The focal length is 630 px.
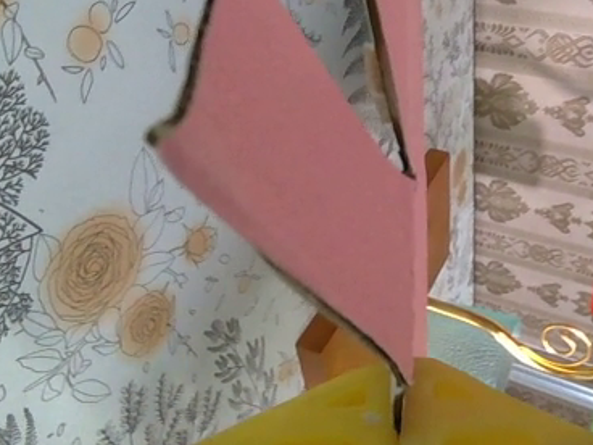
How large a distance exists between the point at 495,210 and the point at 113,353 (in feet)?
1.775

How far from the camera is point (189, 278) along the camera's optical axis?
0.281m

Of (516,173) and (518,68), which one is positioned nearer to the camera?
(518,68)

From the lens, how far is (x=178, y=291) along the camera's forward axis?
0.277 metres

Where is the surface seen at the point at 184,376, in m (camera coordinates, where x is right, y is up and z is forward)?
(-0.049, -0.068, 0.299)

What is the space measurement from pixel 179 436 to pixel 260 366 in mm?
64

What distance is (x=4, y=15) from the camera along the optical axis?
6.97 inches

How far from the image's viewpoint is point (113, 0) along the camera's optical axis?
0.204m

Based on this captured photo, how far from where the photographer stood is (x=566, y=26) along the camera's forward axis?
497 mm

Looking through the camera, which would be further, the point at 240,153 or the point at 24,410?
the point at 24,410

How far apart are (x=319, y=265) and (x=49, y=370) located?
0.628 feet

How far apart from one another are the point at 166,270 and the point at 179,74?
0.079 metres

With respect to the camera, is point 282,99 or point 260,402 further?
point 260,402

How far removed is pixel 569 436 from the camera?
0.220 ft

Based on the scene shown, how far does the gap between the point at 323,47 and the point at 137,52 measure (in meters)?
0.125

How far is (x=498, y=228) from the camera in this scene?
2.368 ft

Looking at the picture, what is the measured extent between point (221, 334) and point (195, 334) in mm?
21

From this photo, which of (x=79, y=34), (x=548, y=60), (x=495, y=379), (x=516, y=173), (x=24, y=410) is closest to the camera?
(x=79, y=34)

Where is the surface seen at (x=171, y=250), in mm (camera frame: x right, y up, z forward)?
(-50, -11, 265)

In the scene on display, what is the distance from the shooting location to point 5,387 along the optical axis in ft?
0.709

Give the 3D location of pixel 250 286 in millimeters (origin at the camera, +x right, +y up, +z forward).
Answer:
(-22, -31, 327)

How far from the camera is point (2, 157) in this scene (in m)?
0.190

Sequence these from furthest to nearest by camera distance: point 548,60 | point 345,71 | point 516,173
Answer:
1. point 516,173
2. point 548,60
3. point 345,71
